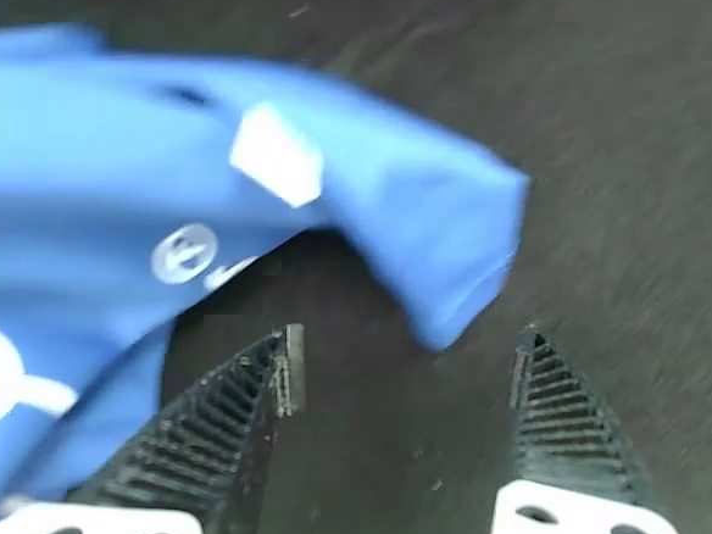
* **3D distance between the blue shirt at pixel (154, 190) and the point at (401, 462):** 0.104 m
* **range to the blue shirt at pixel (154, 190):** 0.141 m
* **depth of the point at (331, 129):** 0.148 m
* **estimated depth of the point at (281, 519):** 0.161 m
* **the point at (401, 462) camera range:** 0.165 m
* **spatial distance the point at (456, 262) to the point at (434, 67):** 0.054 m
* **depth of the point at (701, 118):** 0.164 m
